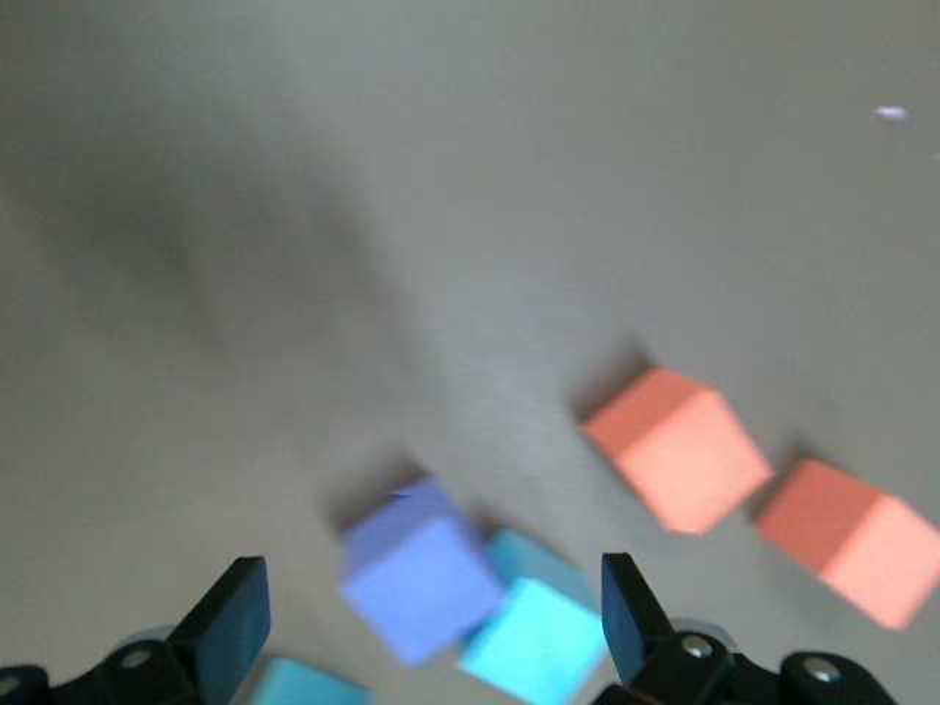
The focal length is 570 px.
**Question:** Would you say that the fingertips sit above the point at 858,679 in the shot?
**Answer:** Yes.

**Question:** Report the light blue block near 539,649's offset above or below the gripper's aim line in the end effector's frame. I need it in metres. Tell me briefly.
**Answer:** It's 0.109 m down in the gripper's frame.

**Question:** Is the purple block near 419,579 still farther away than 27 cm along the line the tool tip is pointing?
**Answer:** No

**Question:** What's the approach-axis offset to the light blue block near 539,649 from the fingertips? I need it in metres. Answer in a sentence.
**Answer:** The remaining forward travel before the fingers are even with the light blue block near 539,649 is 0.119 m.

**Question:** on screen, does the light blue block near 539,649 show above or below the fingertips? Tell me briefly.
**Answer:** In the photo, the light blue block near 539,649 is below the fingertips.

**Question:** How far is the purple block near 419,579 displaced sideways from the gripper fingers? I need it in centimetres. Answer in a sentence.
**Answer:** The lateral move that lines the hand up with the purple block near 419,579 is 1.5 cm to the left.

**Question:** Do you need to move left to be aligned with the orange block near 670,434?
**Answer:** No

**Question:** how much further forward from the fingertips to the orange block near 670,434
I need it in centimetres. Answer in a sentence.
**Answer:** Along the tool axis, the orange block near 670,434 sits beyond the tool tip by 12.3 cm.

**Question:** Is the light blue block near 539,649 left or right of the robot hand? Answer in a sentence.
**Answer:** For alignment with the light blue block near 539,649, the direction of travel is right.

